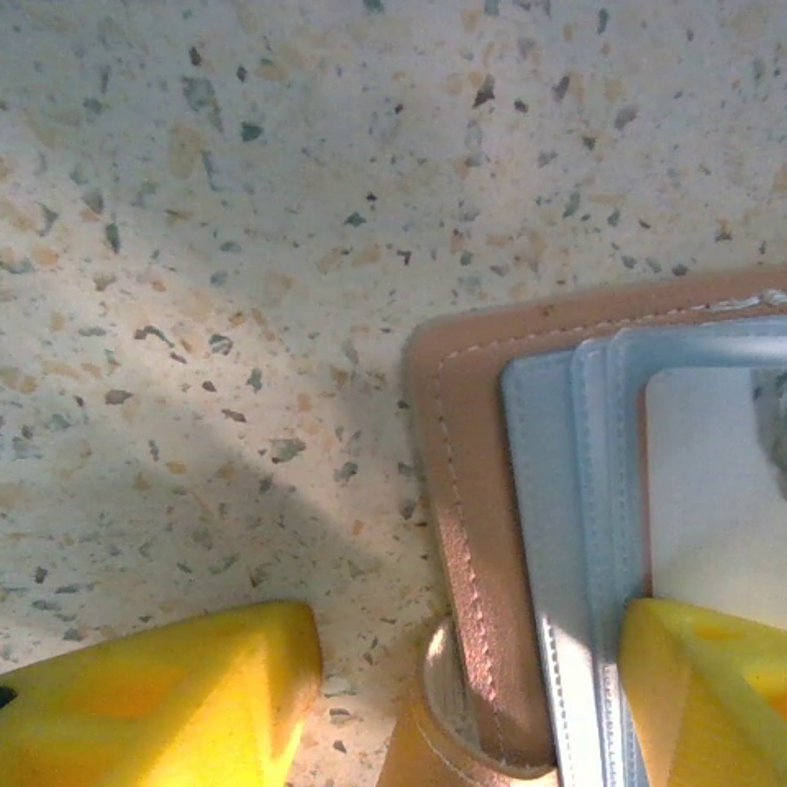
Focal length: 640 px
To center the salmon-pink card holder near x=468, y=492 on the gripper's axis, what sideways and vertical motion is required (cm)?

Right 0.0 centimetres, up 2.4 centimetres

